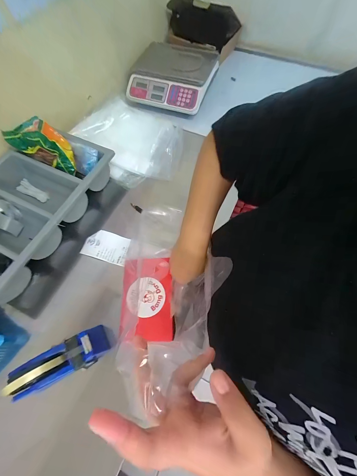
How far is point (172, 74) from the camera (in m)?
0.74
